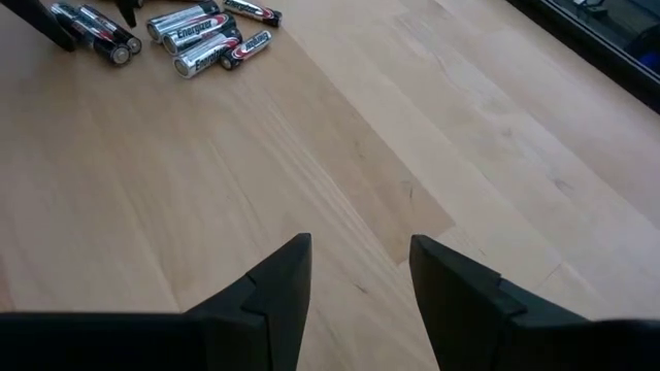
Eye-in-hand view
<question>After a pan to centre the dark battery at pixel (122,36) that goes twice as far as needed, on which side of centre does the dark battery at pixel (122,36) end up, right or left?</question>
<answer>Right.</answer>
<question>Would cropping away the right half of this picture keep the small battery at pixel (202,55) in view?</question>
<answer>Yes.</answer>
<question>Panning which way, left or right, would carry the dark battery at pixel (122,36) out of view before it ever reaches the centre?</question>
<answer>Right.</answer>
